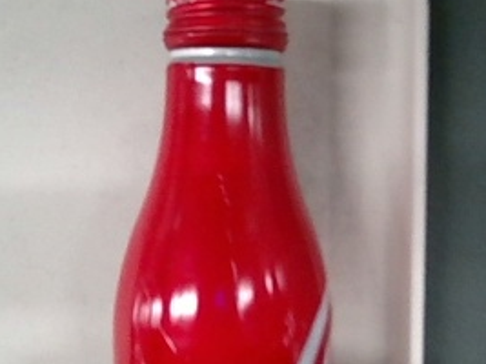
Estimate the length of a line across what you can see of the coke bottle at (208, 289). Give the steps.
Actual size ~ 4.9 cm
Edge pixels: (119, 289), (326, 289)
Size in pixels = 326 - 119 = 207 px
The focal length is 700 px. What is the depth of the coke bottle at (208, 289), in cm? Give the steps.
Depth = focal length * actual size / size in pixels = 700 * 4.9 / 207 = 16.6 cm
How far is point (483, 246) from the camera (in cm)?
19.8
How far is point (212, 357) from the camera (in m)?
0.151
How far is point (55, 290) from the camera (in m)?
0.208
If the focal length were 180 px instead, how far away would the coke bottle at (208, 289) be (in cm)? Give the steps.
Depth = focal length * actual size / size in pixels = 180 * 4.9 / 207 = 4.3 cm
